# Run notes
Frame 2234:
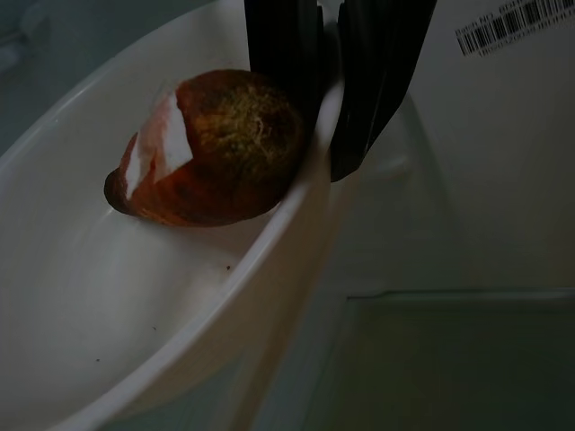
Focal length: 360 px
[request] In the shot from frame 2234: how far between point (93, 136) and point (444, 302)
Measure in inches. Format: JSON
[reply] {"estimate_in": 12.4}
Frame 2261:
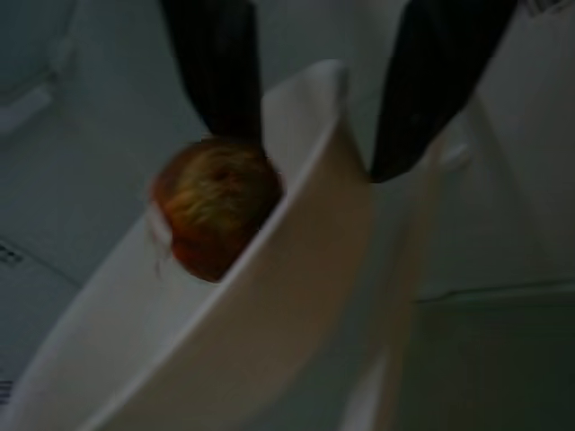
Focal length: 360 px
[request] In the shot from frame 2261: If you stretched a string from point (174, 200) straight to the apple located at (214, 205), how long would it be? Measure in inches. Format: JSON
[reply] {"estimate_in": 0.4}
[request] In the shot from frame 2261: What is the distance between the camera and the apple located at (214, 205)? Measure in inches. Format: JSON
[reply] {"estimate_in": 3.0}
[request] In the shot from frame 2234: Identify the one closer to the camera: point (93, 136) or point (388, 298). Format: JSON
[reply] {"estimate": "point (93, 136)"}
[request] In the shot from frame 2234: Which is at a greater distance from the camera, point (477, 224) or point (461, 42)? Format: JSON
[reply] {"estimate": "point (477, 224)"}
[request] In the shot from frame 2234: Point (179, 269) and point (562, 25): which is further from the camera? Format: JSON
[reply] {"estimate": "point (562, 25)"}
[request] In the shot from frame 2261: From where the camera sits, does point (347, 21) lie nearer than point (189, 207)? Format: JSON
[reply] {"estimate": false}
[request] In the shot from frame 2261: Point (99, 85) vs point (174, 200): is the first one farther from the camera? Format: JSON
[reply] {"estimate": true}
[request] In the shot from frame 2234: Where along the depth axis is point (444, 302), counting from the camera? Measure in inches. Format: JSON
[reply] {"estimate_in": 13.2}
